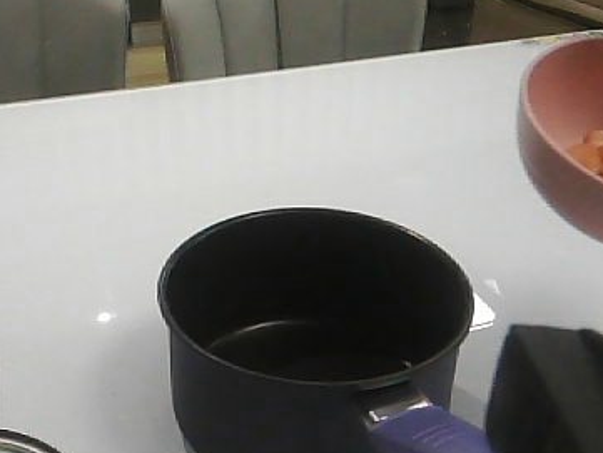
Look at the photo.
Which is nearer to us in this shot, pixel (204, 67) or pixel (72, 333)?
pixel (72, 333)
If you measured from the camera, would pixel (336, 186) or pixel (344, 40) be closer?
pixel (336, 186)
Distance from camera to pixel (253, 42): does it exceed 3 m? Reply YES or NO.
NO
what depth is pixel (54, 64) at
1.32 m
How far back from the lens is pixel (197, 39)?
1.33 m
